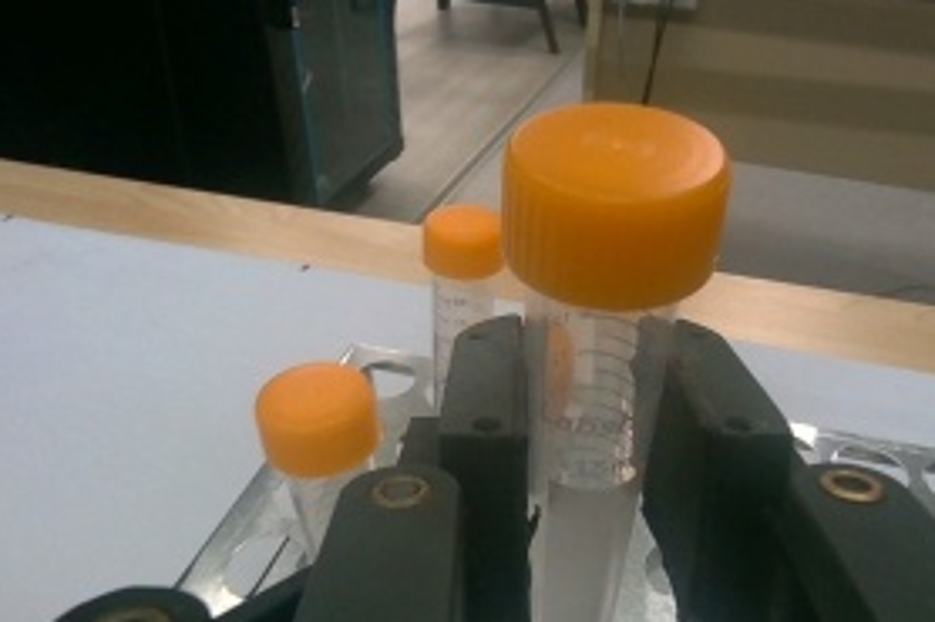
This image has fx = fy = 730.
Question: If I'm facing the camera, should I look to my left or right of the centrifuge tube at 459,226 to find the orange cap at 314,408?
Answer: Right

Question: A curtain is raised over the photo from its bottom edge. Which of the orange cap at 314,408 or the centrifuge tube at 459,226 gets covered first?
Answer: The orange cap

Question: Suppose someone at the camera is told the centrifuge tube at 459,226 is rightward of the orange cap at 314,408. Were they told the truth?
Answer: Yes

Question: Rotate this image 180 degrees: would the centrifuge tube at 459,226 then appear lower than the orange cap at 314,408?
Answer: Yes

